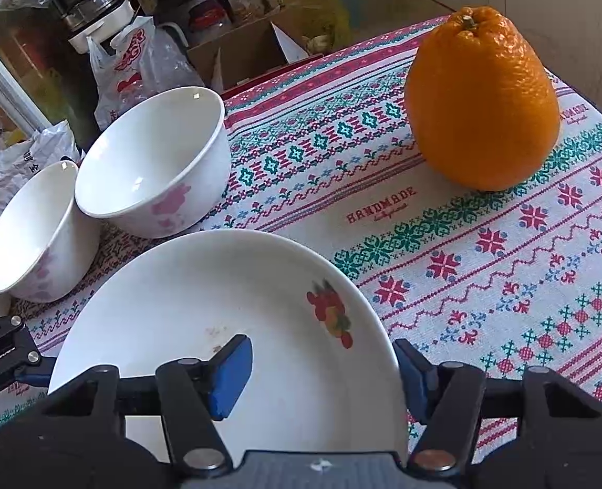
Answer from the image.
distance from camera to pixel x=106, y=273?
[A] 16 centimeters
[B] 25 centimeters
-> [B] 25 centimeters
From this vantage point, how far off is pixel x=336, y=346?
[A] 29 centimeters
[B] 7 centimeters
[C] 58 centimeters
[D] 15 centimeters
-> [D] 15 centimeters
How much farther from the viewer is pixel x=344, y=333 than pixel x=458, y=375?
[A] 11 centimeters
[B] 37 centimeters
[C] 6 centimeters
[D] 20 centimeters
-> [C] 6 centimeters
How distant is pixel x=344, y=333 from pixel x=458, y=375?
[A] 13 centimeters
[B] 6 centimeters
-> [B] 6 centimeters
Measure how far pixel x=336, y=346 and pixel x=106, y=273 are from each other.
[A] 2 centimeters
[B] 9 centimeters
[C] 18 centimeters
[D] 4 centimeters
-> [C] 18 centimeters
